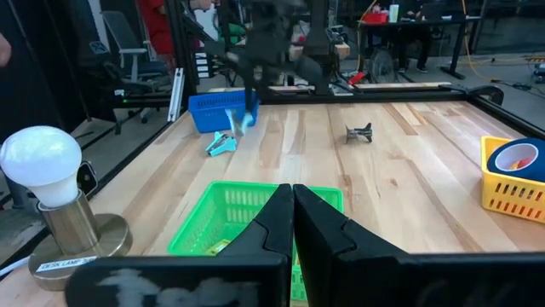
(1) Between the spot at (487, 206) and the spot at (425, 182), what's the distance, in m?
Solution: 0.079m
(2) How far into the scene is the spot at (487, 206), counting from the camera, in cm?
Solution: 34.7cm
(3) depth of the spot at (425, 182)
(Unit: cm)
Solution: 40.5cm
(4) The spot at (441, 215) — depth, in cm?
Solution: 34.5cm
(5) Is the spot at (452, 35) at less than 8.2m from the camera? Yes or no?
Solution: Yes
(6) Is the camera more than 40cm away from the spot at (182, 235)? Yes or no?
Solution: No
